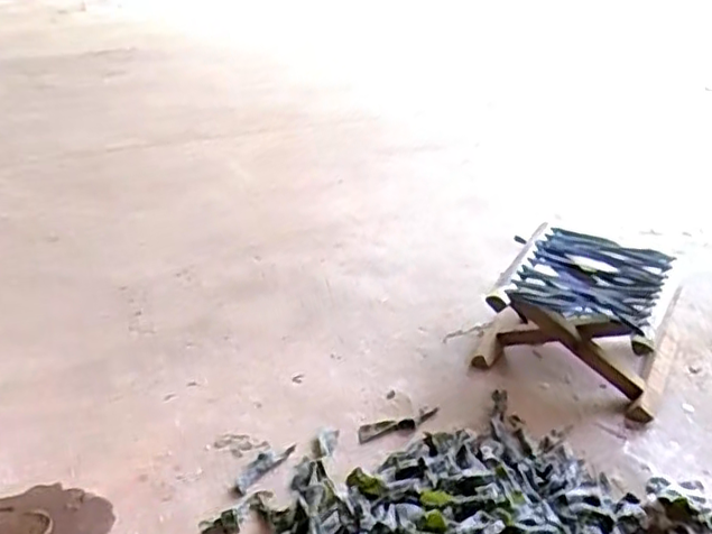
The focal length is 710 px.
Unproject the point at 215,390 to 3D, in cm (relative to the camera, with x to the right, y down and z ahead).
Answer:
(-19.8, 17.5, 100.4)

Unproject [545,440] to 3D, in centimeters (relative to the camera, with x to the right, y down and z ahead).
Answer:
(24.5, 22.4, 91.9)

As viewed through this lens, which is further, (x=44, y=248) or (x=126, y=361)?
(x=44, y=248)

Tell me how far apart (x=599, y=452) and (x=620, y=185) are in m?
1.185

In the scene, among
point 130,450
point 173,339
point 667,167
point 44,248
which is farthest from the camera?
point 667,167

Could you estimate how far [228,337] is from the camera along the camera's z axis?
3.669ft

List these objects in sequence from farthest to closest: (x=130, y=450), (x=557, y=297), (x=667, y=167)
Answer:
(x=667, y=167) → (x=557, y=297) → (x=130, y=450)

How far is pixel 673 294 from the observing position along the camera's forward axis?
98.8 centimetres

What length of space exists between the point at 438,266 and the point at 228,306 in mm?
392

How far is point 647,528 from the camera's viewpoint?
30.65 inches

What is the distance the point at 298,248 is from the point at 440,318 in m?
0.330

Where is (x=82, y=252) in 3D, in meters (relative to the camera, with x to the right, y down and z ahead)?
(-0.488, -0.025, 1.268)

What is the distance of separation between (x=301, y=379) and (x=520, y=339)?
338 millimetres

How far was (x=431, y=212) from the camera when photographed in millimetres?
1467

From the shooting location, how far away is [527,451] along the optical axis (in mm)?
902

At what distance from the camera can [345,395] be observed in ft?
3.289

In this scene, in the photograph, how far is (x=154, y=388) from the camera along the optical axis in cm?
100.7

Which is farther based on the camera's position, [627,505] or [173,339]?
[173,339]

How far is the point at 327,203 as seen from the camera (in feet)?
5.105

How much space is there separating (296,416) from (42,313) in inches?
19.90

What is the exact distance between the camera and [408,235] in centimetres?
141.2

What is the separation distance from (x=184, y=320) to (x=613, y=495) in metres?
0.688
